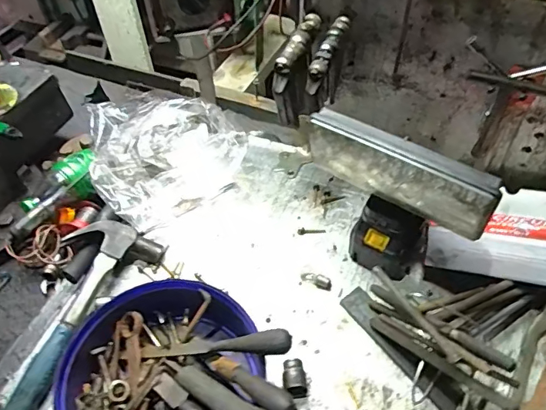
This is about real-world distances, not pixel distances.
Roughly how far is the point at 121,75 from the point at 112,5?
0.598 ft

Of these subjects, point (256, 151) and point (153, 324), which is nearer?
point (153, 324)

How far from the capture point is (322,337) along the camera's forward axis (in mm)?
620

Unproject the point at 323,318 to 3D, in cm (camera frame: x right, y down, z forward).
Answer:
(6.8, 15.4, 63.5)

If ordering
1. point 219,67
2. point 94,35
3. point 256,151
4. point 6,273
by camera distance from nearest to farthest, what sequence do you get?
1. point 6,273
2. point 256,151
3. point 219,67
4. point 94,35

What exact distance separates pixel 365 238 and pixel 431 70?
0.24 metres

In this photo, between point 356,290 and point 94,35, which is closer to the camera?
point 356,290

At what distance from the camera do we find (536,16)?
0.53 meters

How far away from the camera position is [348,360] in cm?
59.6

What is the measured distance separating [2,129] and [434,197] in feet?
2.02

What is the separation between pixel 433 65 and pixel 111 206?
1.636 ft

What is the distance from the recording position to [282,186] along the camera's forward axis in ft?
2.58

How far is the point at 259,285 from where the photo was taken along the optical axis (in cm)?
67.6

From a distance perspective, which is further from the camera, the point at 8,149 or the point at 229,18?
the point at 8,149

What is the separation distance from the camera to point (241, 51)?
122.7 centimetres

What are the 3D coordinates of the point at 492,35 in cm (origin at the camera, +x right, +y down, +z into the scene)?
(26.7, -20.5, 57.0)

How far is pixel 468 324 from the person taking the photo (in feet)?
1.91

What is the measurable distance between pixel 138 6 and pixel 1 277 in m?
0.67

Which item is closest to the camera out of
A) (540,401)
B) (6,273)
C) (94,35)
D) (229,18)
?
(540,401)

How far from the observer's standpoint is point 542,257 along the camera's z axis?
1.835 feet

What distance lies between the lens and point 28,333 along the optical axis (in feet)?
2.14

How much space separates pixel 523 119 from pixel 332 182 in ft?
0.97

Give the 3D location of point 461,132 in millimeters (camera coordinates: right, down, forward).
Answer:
(280, -107, 697)
